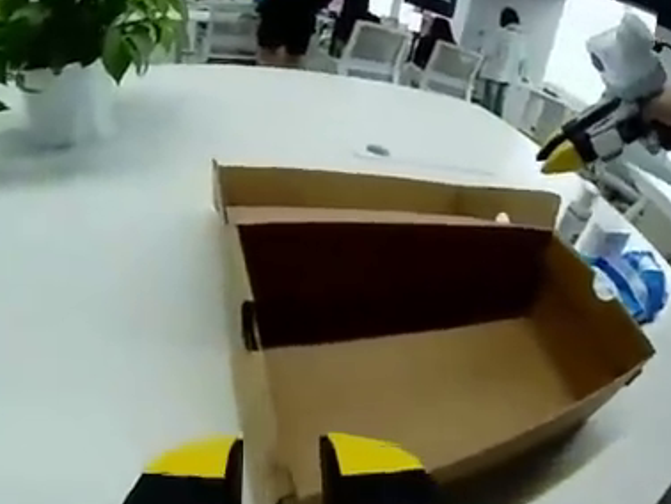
Q: in the picture how much farther away the spot at pixel column 535, row 2 is than the spot at pixel column 359, row 192
Tell me briefly.
A: Looks like 406.5 centimeters.
Q: Which is nearer to us in this shot, the spot at pixel column 430, row 208 or the spot at pixel column 7, row 474? Tell me briefly.
A: Should be the spot at pixel column 7, row 474.
Q: Estimate how far from the lens the spot at pixel column 31, row 476 is. Answer in a sentence.
A: The camera is 13.1 centimeters from the spot at pixel column 31, row 476.
Q: Say the depth of the spot at pixel column 460, row 25. Tell me briefly.
A: 585.6 centimeters from the camera.
Q: Camera distance of the spot at pixel column 391, row 109? Tell me briefly.
A: 83.7 centimeters, roughly.
Q: What is the distance between the spot at pixel column 460, row 25 and the spot at pixel column 7, row 474, measured point to point? Tell me briefly.
A: Just about 767.9 centimeters.
